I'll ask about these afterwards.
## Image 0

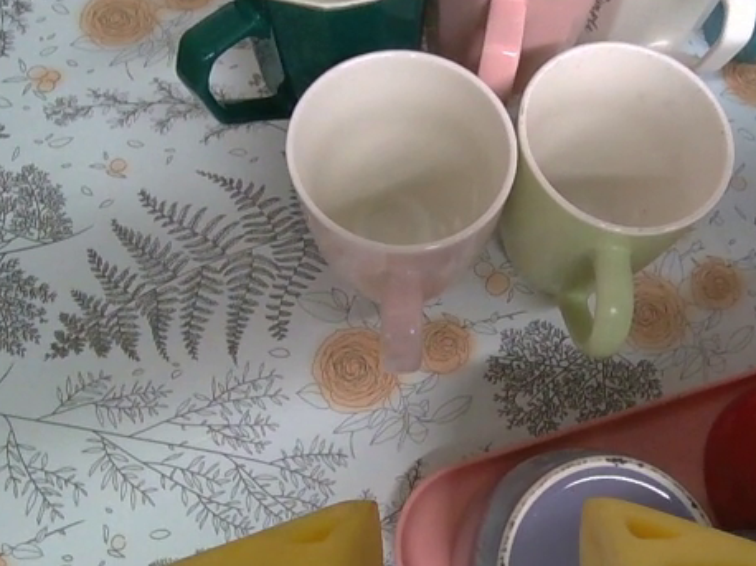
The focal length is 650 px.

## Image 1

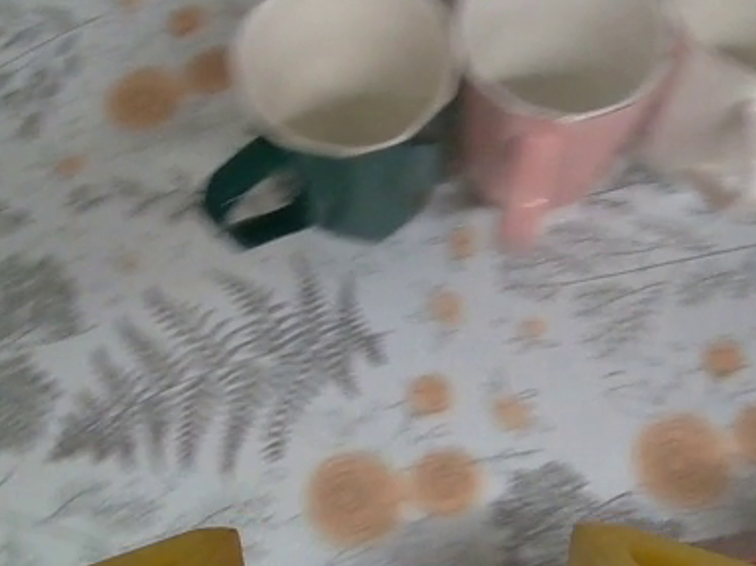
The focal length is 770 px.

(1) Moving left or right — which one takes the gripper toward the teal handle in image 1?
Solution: left
